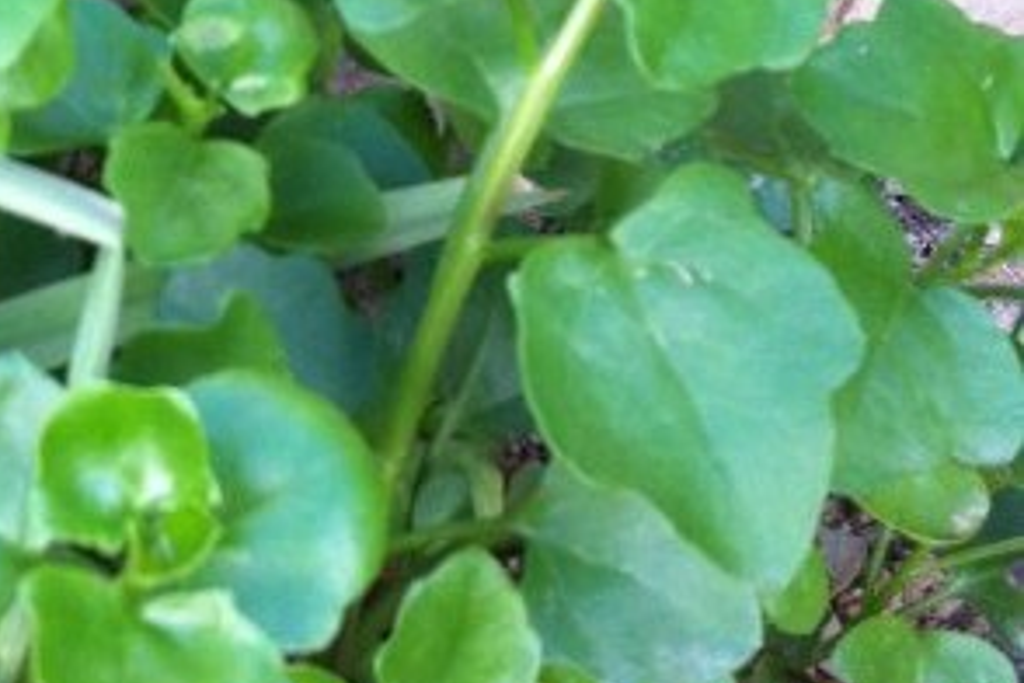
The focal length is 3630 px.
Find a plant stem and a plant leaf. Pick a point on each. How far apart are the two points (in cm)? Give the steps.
Plant stem: at (478, 231), depth ≈ 51.1 cm
Plant leaf: at (694, 367), depth ≈ 47.7 cm
Gap in the image plane ≈ 3.0 cm
Depth gap = 51.1 - 47.7 = 3.4 cm
Distance = √(gap in the image plane² + depth gap²) = √(3.0² + 3.4²) = 4.5 cm
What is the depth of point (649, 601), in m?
0.532
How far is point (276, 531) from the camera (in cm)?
46.6
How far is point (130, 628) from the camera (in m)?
0.454
